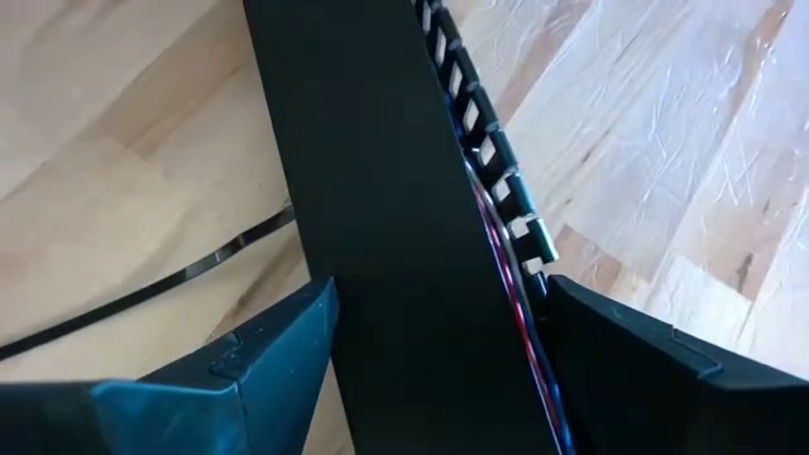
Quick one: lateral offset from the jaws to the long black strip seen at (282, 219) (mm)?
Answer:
My estimate is 58 mm left.
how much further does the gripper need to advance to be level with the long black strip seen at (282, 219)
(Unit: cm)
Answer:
5.4 cm forward.
